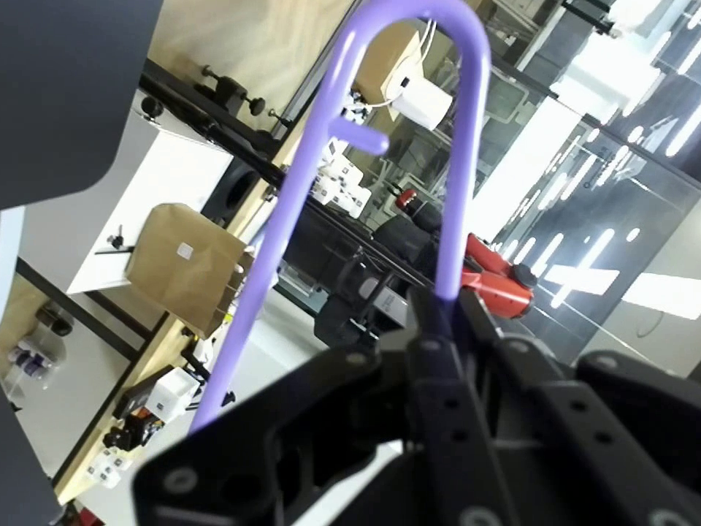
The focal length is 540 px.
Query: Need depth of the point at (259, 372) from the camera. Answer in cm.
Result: Depth: 216.9 cm.
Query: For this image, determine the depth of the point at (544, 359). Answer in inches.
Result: It's about 4.9 in away.
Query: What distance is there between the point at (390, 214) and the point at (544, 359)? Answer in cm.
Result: Somewhere around 245.6 cm.
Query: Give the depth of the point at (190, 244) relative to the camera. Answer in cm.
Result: Looks like 139.3 cm.
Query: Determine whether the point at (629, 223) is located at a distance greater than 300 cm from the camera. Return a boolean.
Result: true
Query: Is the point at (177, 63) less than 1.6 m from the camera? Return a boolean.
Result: false
